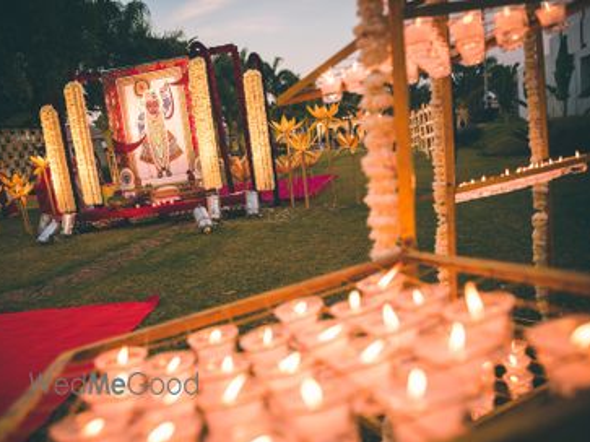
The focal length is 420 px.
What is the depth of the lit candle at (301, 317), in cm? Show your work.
Edge pixels: (278, 320), (324, 303)
Real size ~ 17.9 cm
Size in pixels = sqrt((324 - 278)**2 + (320 - 303)**2) = 49 px
Depth = focal length * real size / size in pixels = 420 * 17.9 / 49 = 153.4 cm
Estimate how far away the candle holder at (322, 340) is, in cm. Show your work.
Edge pixels: (300, 349), (346, 325)
Real size ~ 16.8 cm
Size in pixels = sqrt((346 - 300)**2 + (349 - 325)**2) = 52 px
Depth = focal length * real size / size in pixels = 420 * 16.8 / 52 = 135.7 cm
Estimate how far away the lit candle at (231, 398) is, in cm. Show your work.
Edge pixels: (201, 411), (264, 390)
Real size ~ 17.9 cm
Size in pixels = sqrt((264 - 201)**2 + (411 - 390)**2) = 66 px
Depth = focal length * real size / size in pixels = 420 * 17.9 / 66 = 113.9 cm
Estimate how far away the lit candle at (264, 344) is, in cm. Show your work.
Edge pixels: (239, 344), (288, 344)
Real size ~ 16.4 cm
Size in pixels = 288 - 239 = 49 px
Depth = focal length * real size / size in pixels = 420 * 16.4 / 49 = 140.6 cm
